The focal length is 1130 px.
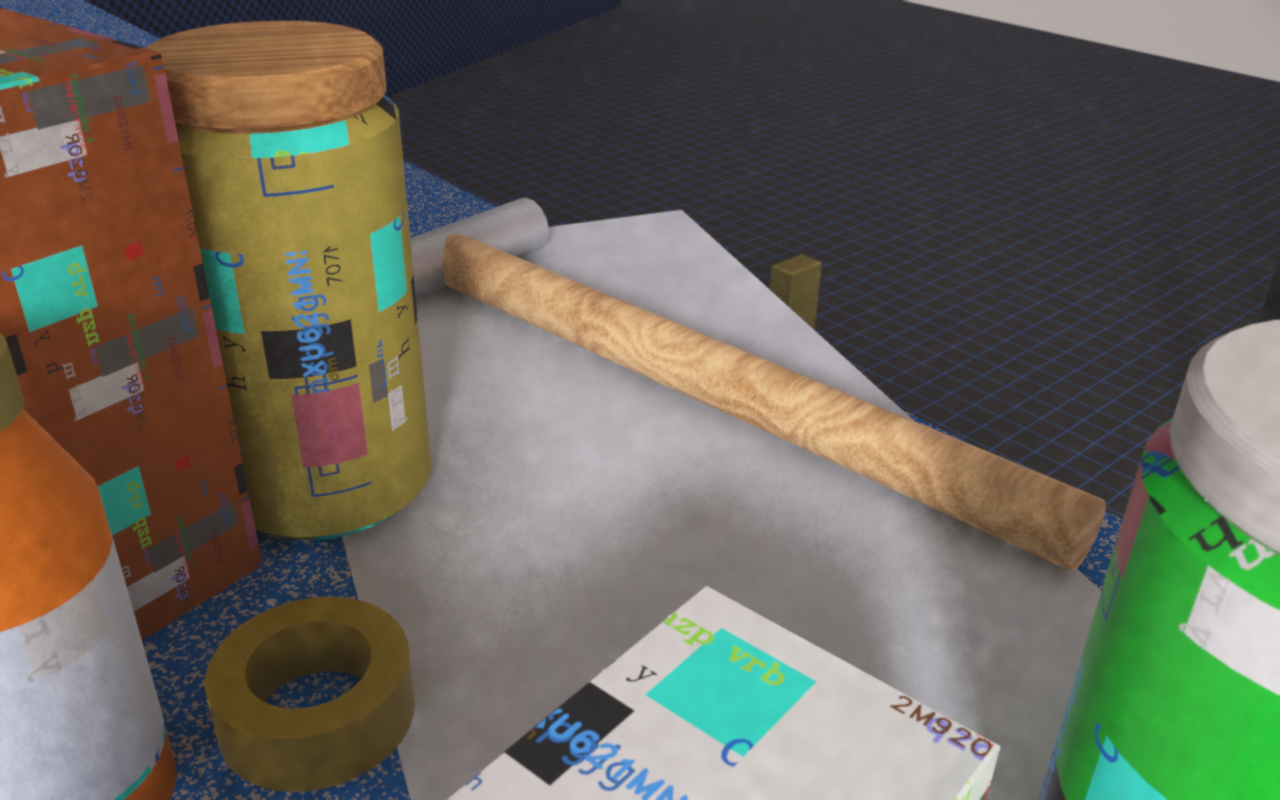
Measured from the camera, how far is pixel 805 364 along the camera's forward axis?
0.476 m

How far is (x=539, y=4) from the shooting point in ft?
15.010

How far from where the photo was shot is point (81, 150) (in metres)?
0.266

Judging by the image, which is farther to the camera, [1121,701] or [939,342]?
[939,342]

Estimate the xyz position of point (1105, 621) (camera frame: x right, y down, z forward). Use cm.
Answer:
(8.5, 4.1, 20.6)

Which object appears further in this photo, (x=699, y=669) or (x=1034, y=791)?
(x=1034, y=791)

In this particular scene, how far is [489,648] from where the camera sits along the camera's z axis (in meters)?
0.328

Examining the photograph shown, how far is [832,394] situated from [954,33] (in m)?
4.883

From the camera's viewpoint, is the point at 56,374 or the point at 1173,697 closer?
the point at 1173,697

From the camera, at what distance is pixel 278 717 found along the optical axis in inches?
10.99

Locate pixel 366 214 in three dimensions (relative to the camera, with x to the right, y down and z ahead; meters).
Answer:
(-0.078, -0.053, 0.320)

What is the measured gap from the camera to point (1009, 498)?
0.361m

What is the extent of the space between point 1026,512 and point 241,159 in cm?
25.5

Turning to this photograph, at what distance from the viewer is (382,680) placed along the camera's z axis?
0.953 feet

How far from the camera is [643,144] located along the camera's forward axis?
11.510 ft

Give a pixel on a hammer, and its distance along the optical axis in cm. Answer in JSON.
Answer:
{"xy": [757, 388], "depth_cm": 41.7}

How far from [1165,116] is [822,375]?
3935 millimetres

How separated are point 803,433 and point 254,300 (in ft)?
0.634
